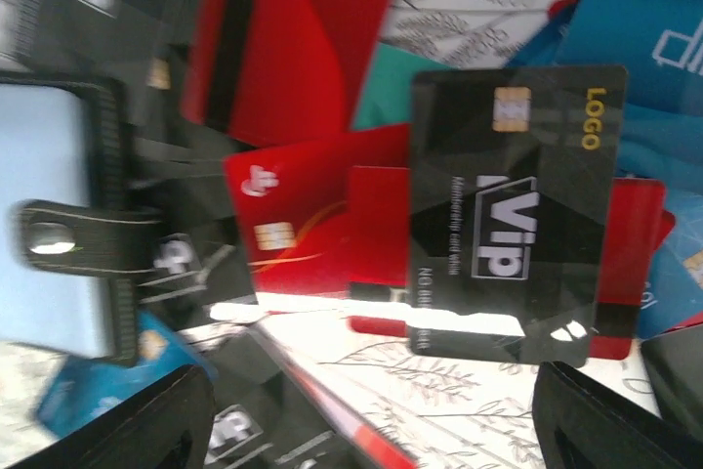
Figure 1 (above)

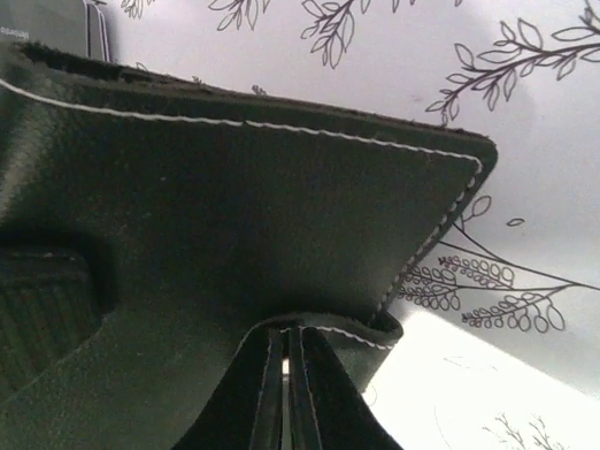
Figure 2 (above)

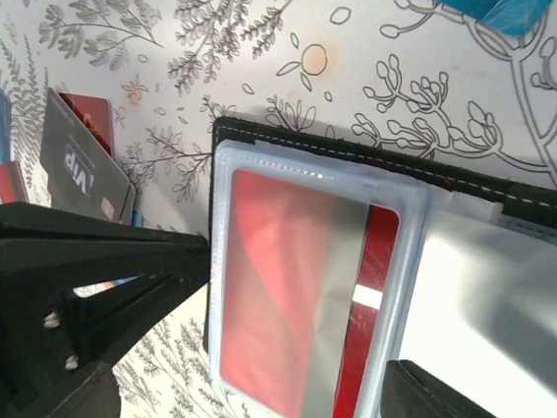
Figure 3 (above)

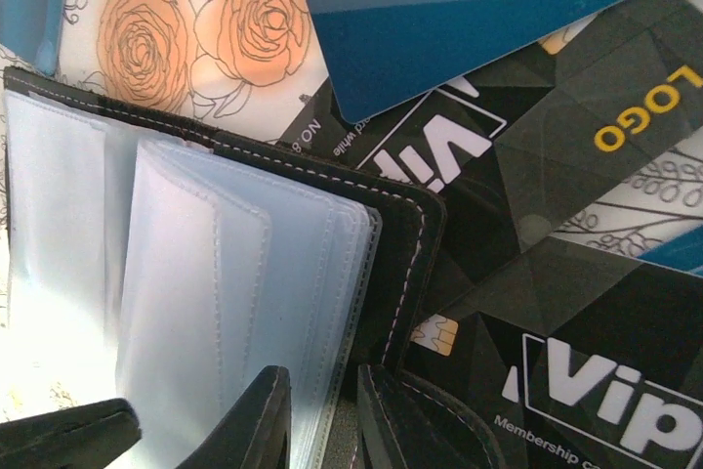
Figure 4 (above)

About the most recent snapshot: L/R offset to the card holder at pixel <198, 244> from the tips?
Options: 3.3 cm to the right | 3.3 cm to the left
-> 3.3 cm to the left
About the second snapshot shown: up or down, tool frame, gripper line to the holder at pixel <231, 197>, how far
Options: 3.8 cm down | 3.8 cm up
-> 3.8 cm up
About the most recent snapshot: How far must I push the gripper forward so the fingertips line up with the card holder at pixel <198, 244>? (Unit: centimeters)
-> 2.0 cm
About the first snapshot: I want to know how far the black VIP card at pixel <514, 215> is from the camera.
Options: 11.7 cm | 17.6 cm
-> 11.7 cm
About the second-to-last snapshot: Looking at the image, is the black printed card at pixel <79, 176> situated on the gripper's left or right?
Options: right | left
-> left
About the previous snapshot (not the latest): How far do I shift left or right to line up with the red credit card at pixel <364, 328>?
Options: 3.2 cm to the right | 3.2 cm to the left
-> 3.2 cm to the right
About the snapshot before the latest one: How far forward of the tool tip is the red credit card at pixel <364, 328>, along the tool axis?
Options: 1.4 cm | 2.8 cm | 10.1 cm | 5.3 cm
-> 2.8 cm
